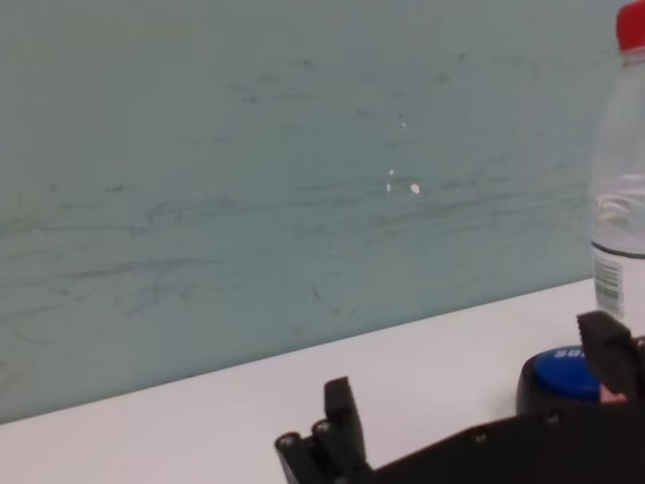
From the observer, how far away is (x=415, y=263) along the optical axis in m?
0.560

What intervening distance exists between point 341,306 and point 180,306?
140 millimetres

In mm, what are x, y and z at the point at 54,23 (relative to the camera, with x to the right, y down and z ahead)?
(-192, -160, 425)

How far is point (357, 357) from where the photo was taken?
50.2cm

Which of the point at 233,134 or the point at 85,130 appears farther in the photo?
the point at 233,134

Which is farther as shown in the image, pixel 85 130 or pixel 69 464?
pixel 85 130

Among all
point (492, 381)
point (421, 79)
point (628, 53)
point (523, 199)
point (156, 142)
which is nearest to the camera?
point (628, 53)

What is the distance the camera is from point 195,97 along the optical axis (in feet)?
1.534

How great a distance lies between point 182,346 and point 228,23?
0.258 metres

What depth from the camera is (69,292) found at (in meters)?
0.463

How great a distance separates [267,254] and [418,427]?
0.198 m

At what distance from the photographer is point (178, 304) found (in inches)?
19.41

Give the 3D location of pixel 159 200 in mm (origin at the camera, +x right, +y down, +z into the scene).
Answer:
(-133, -41, 473)

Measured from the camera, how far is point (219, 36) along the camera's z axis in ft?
1.526

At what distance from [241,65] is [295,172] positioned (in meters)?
0.094

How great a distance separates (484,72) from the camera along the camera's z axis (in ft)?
1.797

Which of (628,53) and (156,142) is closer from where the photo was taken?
(628,53)

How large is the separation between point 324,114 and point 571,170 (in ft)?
0.865

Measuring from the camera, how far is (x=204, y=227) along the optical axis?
488 mm

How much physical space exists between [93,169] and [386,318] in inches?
11.03

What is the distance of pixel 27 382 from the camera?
466mm

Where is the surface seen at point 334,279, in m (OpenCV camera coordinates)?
(0.003, 0.023, 0.535)

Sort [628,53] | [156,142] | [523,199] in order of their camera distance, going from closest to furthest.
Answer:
[628,53]
[156,142]
[523,199]
